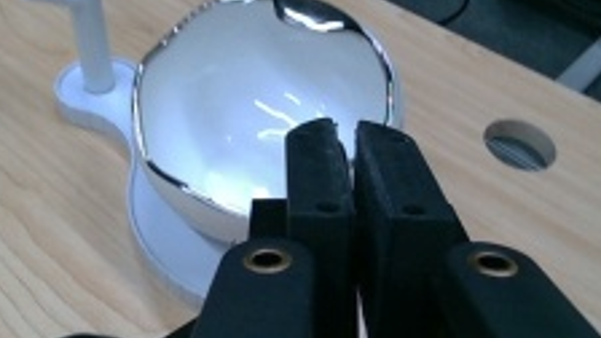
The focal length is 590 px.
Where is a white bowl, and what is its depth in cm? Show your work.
Location: (266, 63)
Edge pixels: (149, 176), (354, 25)
Size in pixels = sqrt((354 - 149)**2 + (176 - 25)**2) = 255 px
Actual size ~ 12.2 cm
Depth = focal length * actual size / size in pixels = 590 * 12.2 / 255 = 28.2 cm
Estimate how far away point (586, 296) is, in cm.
32.1
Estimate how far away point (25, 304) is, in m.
0.295
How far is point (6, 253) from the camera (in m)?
0.315
